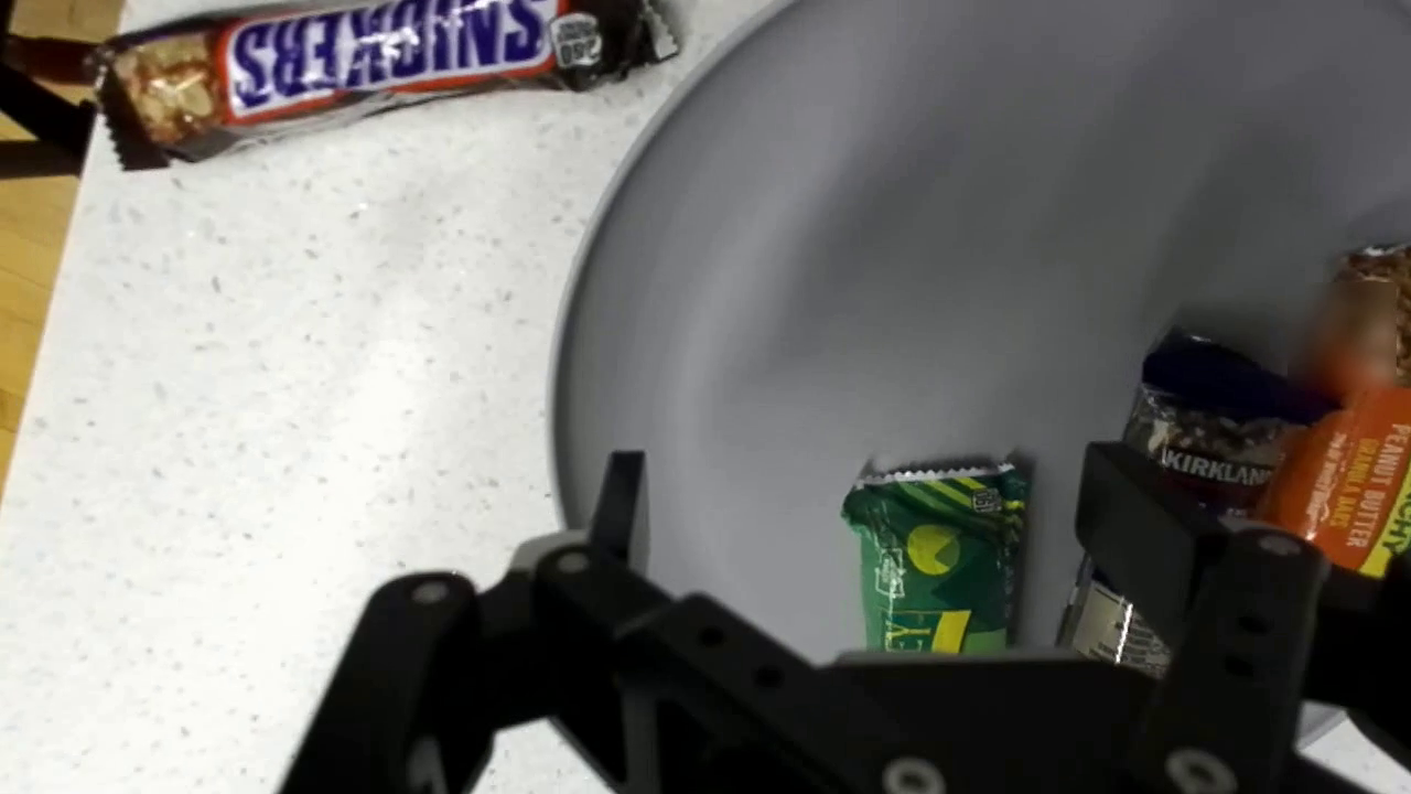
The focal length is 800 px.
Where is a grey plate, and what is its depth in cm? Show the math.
Location: (957, 183)
Endpoints: (560, 330), (1295, 330)
Span in the image = 1295 - 560 = 735 px
Real span ≈ 19.9 cm
Depth = focal length × real span / span in the image = 800 × 19.9 / 735 = 21.7 cm
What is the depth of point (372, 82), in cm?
17.9
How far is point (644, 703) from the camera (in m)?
0.095
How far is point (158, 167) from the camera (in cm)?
19.9
